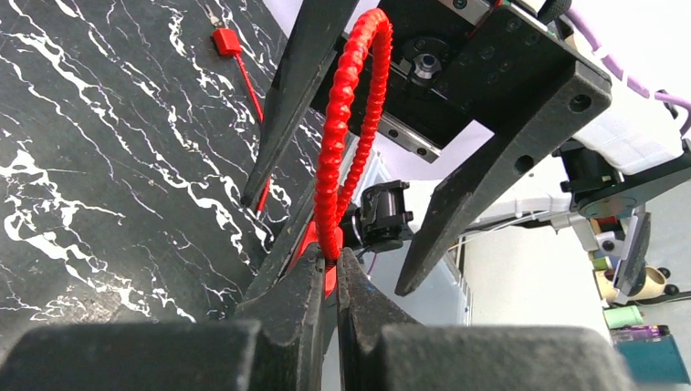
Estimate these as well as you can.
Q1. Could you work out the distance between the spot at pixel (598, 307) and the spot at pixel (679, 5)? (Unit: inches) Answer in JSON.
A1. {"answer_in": 92.5}

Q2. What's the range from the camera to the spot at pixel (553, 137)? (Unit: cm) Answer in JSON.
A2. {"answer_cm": 17.0}

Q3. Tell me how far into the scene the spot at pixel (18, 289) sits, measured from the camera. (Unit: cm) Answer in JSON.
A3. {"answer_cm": 28.1}

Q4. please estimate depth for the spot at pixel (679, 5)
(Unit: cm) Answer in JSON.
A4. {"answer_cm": 56.6}

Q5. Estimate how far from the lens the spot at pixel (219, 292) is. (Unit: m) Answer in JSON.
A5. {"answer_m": 0.426}

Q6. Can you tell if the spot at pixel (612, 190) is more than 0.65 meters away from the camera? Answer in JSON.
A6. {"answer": false}

